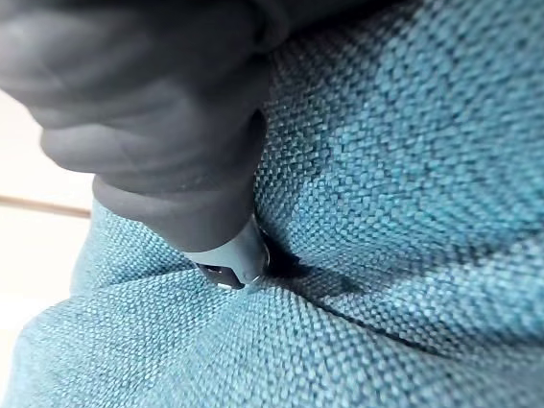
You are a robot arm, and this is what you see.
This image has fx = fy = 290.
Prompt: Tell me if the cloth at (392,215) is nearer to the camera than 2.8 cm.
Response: nope

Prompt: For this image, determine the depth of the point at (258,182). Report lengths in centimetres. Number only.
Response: 7.7

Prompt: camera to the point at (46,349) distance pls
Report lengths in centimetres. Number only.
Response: 10.6

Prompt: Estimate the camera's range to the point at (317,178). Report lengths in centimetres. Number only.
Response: 6.8

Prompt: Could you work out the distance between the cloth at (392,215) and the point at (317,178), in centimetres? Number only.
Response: 1.8

